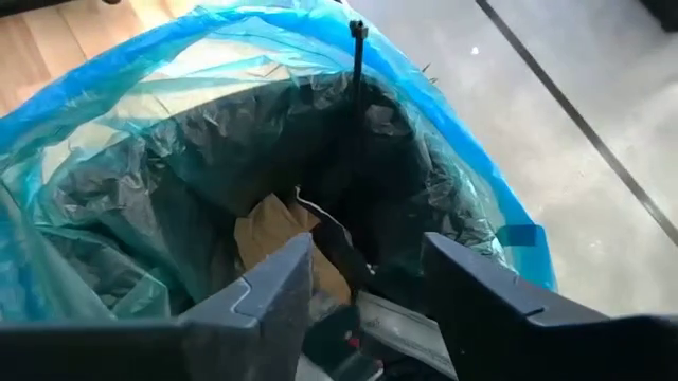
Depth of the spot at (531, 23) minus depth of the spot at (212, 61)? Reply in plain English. The spot at (531, 23) is more remote from the camera than the spot at (212, 61) by 1.81 m.
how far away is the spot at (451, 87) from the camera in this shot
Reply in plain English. The range from the camera to the spot at (451, 87) is 1.69 m.
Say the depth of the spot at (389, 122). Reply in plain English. The depth of the spot at (389, 122) is 0.20 m.
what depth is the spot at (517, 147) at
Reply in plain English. The estimated depth of the spot at (517, 147) from the camera is 1.67 m.
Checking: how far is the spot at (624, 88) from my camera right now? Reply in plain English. From where the picture was taken, the spot at (624, 88) is about 2.01 m away.
